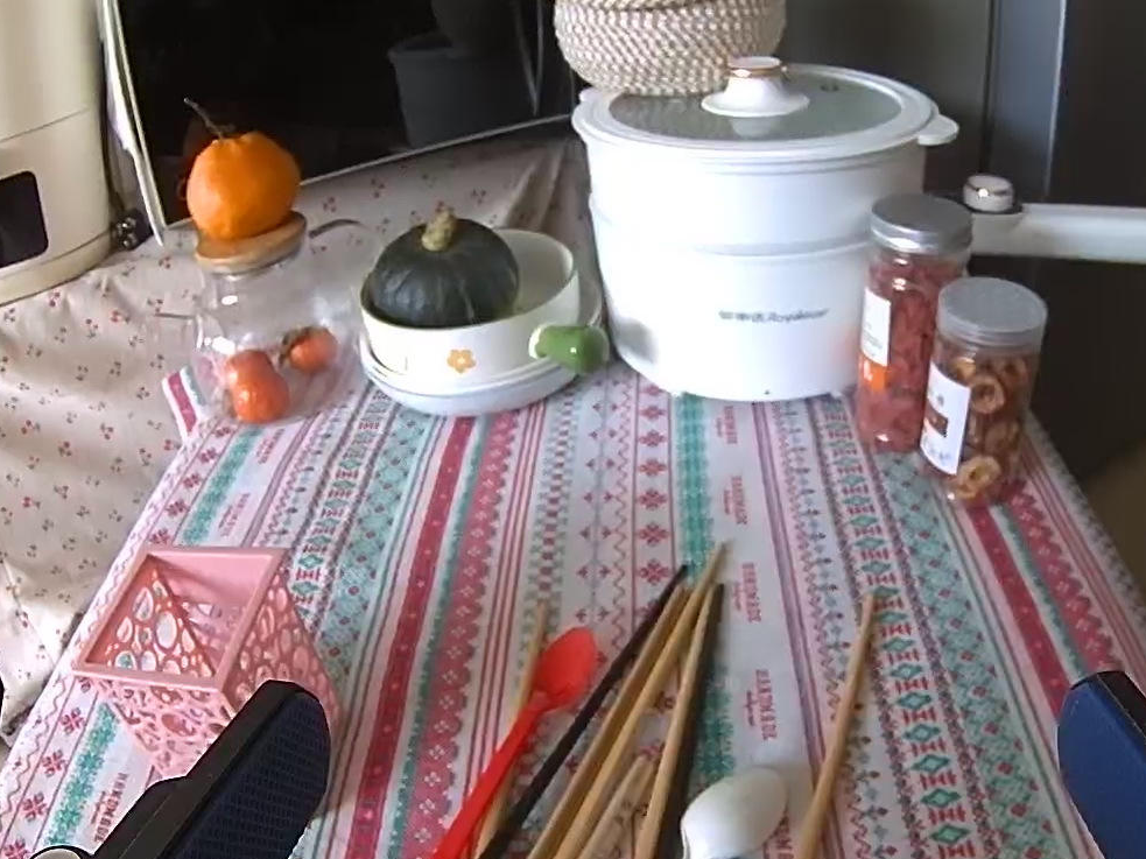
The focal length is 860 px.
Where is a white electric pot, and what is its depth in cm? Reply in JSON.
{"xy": [731, 206], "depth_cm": 48.1}
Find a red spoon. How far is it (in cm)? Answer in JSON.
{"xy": [563, 675], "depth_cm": 39.4}
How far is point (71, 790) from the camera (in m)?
0.315
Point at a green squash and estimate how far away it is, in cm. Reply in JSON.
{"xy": [447, 275], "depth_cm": 53.9}
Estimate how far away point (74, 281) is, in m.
0.605
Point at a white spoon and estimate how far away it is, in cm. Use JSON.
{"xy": [738, 811], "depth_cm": 32.2}
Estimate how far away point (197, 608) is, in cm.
33.7
